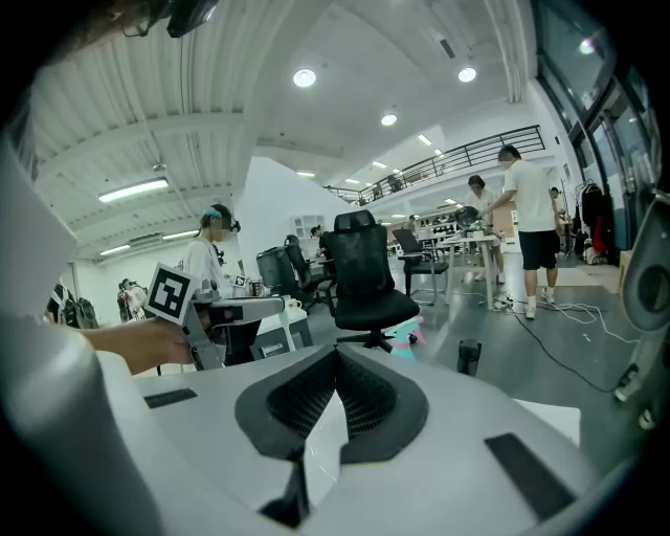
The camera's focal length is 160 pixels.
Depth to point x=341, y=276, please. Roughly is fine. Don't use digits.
one hundred twenty-seven centimetres
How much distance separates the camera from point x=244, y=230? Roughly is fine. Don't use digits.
two hundred sixty-two centimetres
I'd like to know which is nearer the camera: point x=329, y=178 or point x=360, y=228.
point x=360, y=228
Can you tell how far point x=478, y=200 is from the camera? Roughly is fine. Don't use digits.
one hundred sixty-two centimetres
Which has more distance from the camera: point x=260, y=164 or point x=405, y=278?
point x=260, y=164
